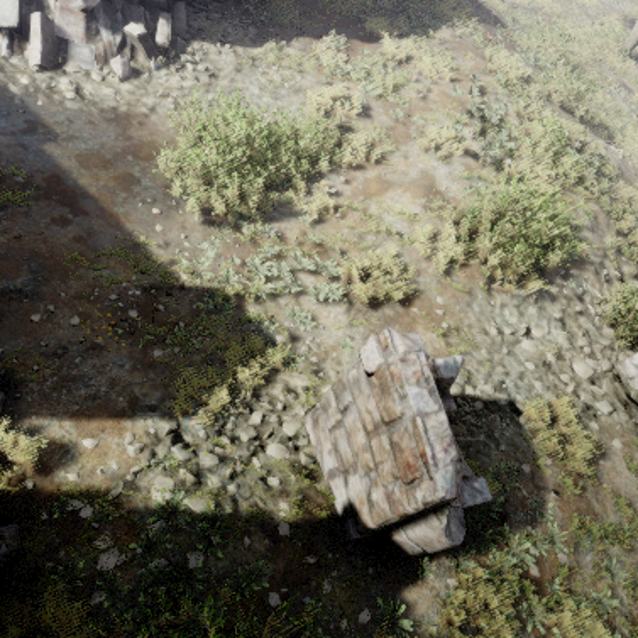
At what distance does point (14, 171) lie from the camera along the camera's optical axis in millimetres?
6865

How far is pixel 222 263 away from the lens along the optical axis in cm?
703

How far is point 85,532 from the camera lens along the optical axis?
14.2ft

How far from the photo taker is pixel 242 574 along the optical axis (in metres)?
4.48

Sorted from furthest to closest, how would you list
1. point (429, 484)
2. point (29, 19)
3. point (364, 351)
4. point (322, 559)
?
point (29, 19)
point (322, 559)
point (364, 351)
point (429, 484)

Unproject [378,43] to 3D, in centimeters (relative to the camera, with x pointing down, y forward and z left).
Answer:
(-568, 1123, -122)

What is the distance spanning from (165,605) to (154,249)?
4232 mm

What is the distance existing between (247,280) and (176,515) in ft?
10.4

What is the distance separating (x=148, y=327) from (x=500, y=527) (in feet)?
13.9

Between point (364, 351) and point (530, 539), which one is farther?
point (530, 539)

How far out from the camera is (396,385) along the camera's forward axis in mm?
4042

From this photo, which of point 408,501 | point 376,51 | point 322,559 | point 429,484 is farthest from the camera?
point 376,51

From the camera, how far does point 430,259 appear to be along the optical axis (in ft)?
24.8

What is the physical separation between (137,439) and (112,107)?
5.53 m

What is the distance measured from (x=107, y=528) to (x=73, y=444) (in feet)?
2.92

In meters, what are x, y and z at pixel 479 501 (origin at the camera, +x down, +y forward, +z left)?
(1.71, 5.04, -1.50)

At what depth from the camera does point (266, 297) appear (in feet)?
22.1

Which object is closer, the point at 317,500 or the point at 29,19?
the point at 317,500

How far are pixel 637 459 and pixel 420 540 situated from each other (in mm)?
3583

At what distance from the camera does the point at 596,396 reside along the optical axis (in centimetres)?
699

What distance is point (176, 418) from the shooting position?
5.39 meters

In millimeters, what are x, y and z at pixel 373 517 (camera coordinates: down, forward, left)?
(1657, 4502, -453)

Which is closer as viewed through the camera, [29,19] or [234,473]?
[234,473]
